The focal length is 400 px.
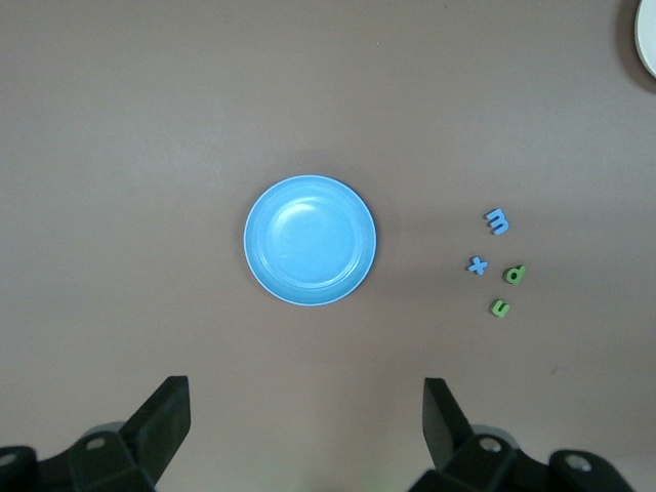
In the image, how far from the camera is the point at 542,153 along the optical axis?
24.02 inches

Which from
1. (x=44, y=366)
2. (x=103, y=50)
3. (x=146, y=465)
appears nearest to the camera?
(x=146, y=465)

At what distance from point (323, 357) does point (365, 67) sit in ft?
1.506

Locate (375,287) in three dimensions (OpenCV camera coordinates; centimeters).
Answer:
(7.1, 6.0, 64.1)

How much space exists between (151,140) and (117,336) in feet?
1.055

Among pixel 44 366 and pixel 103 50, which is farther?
pixel 44 366

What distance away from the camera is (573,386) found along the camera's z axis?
0.674 meters

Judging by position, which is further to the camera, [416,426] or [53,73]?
[416,426]

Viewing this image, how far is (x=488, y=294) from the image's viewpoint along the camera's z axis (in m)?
0.646

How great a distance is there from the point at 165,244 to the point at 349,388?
38.2 cm

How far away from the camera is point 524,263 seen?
63.9 cm

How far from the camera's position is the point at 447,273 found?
0.639 meters

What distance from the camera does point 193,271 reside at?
0.633 meters

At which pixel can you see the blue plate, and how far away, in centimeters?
(310, 241), 62.1 centimeters

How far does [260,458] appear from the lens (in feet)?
2.261

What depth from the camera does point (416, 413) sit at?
26.68 inches

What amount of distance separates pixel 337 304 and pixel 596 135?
0.479 metres

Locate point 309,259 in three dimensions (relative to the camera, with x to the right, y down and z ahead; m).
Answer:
(-0.035, 0.015, 0.625)
